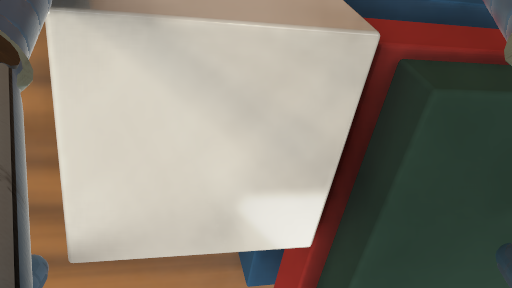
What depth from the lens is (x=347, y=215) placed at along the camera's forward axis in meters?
0.229

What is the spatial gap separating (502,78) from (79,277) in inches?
11.98

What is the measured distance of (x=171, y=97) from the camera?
0.157 m

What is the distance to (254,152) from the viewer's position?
0.180m

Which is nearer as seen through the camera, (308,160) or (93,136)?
(93,136)

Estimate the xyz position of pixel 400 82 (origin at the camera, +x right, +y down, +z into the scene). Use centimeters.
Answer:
(5.8, -2.5, 18.5)

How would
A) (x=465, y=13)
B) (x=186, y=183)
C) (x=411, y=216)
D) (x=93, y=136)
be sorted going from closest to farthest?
(x=93, y=136)
(x=186, y=183)
(x=411, y=216)
(x=465, y=13)

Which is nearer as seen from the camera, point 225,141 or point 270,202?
point 225,141

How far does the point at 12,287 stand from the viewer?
0.047 metres

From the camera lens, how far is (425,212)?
0.205 m

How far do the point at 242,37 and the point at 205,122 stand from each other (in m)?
0.034

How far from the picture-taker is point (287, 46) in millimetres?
156

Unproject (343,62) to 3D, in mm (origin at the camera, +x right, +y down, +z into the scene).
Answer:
(31, -29, 165)

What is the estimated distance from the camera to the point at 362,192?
215 mm

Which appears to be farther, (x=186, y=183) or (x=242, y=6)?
(x=186, y=183)

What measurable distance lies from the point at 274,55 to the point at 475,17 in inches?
5.79

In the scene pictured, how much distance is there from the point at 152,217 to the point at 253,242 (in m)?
0.049

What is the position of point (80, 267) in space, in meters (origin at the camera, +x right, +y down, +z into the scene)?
(-0.128, 0.090, 0.335)

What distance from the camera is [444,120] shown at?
0.175 m

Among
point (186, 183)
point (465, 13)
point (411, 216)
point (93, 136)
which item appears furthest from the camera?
point (465, 13)

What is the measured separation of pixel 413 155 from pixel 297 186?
49 mm

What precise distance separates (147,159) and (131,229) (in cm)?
3.6

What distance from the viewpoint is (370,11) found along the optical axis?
9.03 inches
